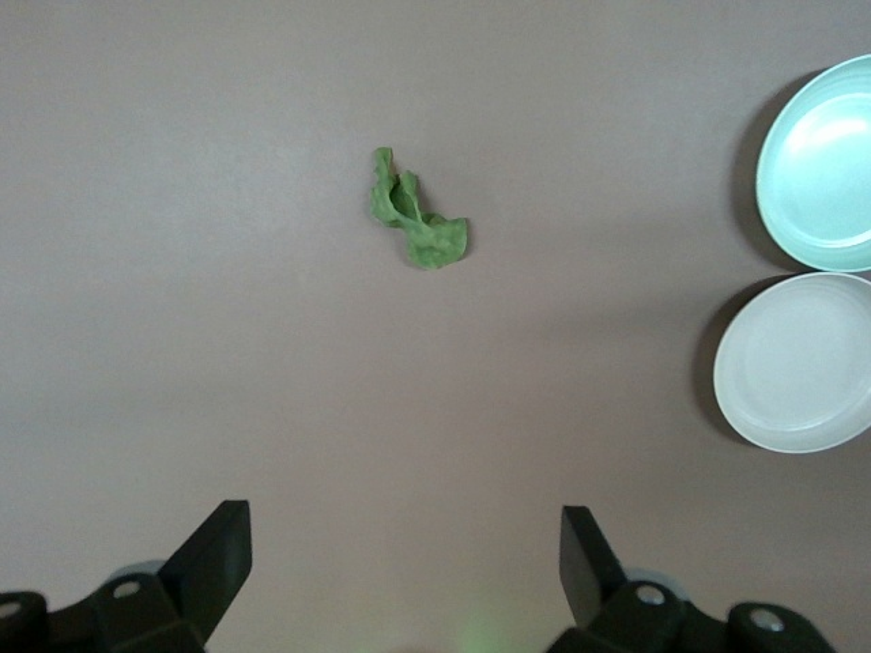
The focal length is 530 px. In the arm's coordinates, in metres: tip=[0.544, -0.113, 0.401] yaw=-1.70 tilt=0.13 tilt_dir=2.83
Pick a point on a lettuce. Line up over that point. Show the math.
Lettuce: at (415, 229)
Going straight down, the gripper lands at: (439, 308)
Gap right in the picture ~ -0.020 m
Gap up in the picture ~ 0.084 m
Picture right, in the arm's axes = (cos(yaw), sin(yaw)) = (cos(-1.70), sin(-1.70)) = (-0.129, -0.992)
Picture up, in the arm's axes = (-sin(yaw), cos(yaw)) = (0.992, -0.129)
Move = gap right * picture right + gap up * picture up = -0.020 * (-0.129, -0.992) + 0.084 * (0.992, -0.129) = (0.086, 0.009) m
Goal = tip + move = (0.544, -0.113) + (0.086, 0.009) = (0.630, -0.104) m
Distance to move = sqrt(0.086**2 + 0.009**2) = 0.086 m
Already lined up (within 0.02 m)? 0.086 >= 0.02, so no
